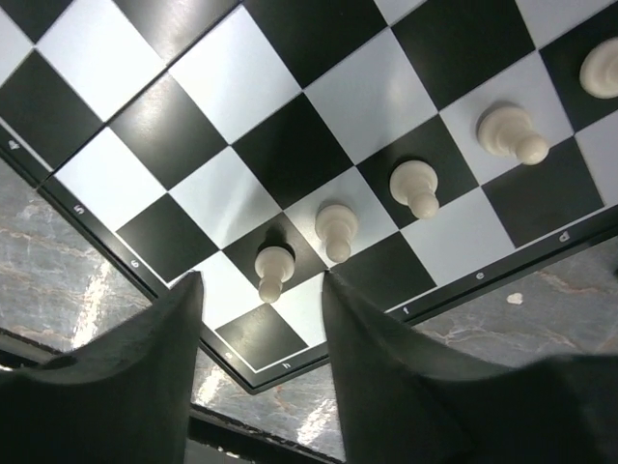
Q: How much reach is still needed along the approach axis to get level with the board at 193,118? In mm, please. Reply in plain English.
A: The fingertips would draw even with the board after a forward move of 41 millimeters.
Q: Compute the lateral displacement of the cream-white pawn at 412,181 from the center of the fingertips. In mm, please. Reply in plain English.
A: Taken left-right from the claw, the cream-white pawn at 412,181 is located 50 millimeters right.
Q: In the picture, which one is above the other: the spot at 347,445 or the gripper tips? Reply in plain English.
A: In the picture, the gripper tips are above the spot at 347,445.
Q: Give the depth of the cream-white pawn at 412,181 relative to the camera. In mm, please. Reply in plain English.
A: The z-distance from the camera to the cream-white pawn at 412,181 is 138 millimeters.
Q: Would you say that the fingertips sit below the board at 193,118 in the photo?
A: Yes.
